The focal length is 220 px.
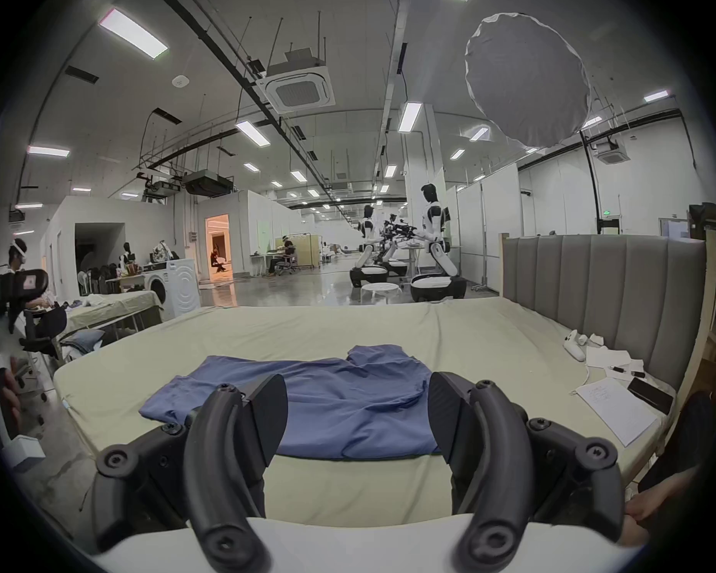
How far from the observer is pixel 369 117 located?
5706 millimetres

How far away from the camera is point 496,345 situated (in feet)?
1.90

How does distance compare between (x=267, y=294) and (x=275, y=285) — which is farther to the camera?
(x=275, y=285)

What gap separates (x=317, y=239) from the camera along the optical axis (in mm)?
7852

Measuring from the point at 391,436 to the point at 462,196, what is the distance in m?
4.42

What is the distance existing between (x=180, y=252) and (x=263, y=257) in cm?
315.8

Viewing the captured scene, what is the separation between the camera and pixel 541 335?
0.57 m

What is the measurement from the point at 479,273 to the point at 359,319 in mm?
3221

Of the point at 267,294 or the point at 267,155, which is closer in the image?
the point at 267,294

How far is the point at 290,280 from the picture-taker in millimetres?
6115

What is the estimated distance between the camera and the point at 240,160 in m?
7.28

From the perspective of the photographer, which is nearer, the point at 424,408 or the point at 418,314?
the point at 424,408

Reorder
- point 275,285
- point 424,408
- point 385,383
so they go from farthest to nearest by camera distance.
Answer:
point 275,285
point 385,383
point 424,408

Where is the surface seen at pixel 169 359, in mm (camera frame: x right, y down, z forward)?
(-637, 251, 532)

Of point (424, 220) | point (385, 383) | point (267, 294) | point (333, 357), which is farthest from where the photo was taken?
point (267, 294)

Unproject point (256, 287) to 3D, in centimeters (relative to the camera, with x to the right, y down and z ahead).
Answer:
(-265.0, 3.1, 534.2)

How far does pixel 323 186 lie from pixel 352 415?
8.92 metres

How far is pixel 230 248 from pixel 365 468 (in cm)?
823.0

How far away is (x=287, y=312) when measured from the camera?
1.14 meters

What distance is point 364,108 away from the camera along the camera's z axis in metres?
5.32

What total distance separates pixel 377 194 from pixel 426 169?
2.96m

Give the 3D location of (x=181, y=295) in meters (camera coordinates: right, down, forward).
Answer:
(-2.303, 0.127, 2.258)

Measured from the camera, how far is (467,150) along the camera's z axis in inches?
276.99
